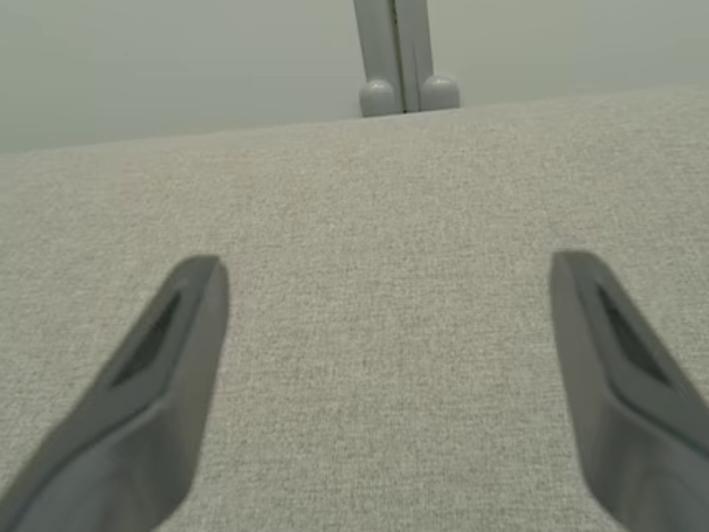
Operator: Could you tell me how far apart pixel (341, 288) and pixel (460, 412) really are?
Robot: 89 mm.
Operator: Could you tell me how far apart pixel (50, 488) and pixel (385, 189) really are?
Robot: 363 mm.
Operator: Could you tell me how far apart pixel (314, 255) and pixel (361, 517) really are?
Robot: 145 mm.
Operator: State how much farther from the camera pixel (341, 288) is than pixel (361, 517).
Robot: 91 mm.
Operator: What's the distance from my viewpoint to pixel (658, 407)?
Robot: 83 mm.
